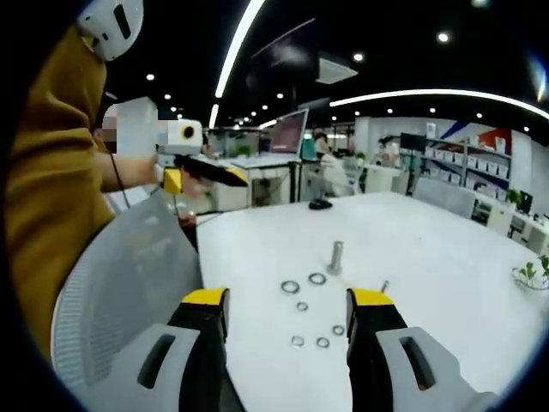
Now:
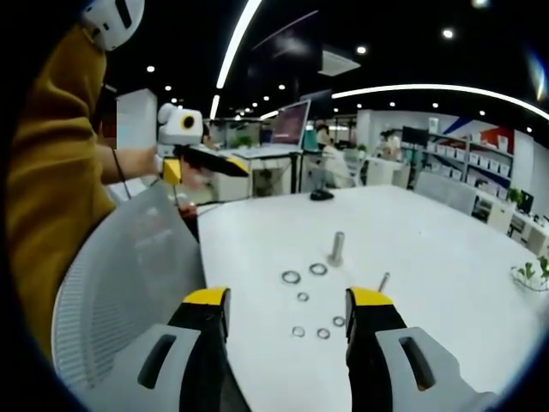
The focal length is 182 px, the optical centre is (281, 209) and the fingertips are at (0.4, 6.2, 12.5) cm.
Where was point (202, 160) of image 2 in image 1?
[202, 169]
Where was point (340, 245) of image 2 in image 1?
[338, 255]
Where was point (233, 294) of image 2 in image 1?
[233, 295]
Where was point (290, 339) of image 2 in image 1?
[289, 348]
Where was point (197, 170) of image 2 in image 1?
[197, 179]
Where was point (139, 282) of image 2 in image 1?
[138, 291]
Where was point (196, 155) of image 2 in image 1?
[196, 165]
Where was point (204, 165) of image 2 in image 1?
[204, 174]
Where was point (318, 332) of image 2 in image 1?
[318, 341]
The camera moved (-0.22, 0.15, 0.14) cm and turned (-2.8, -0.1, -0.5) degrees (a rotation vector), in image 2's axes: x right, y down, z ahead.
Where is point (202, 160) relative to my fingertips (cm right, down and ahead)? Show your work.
Same point in image 1: (202, 169)
Lens distortion: small
Corrected for the turn = (202, 169) rotated by (2.8, 0.1, 0.5) degrees = (202, 159)
Shift in y = 159 − 160 = -1 px, too small to triangulate
Depth ≈ 27.9 cm
Right of the camera ≈ -13.2 cm
Down from the camera ≈ -8.4 cm
From the fingertips = (right, down, depth) − fingertips = (-13.2, -8.4, 27.9) − (0.4, 6.2, 12.5) = (-13.6, -14.6, 15.4) cm
Is that point where the fingertips would close? no
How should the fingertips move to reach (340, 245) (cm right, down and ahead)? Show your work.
Same point in image 1: (338, 255)
Lens distortion: small
Corrected for the turn = (338, 255) rotated by (2.8, 0.1, 0.5) degrees = (337, 246)
Shift in x = 337 − 340 = -3 px, too small to triangulate
Depth ≈ 32.7 cm
Right of the camera ≈ 11.1 cm
Down from the camera ≈ 6.8 cm
From the fingertips = (right, down, depth) − fingertips = (11.1, 6.8, 32.7) − (0.4, 6.2, 12.5) = (10.7, 0.6, 20.2) cm
Is that point where the fingertips would close? no
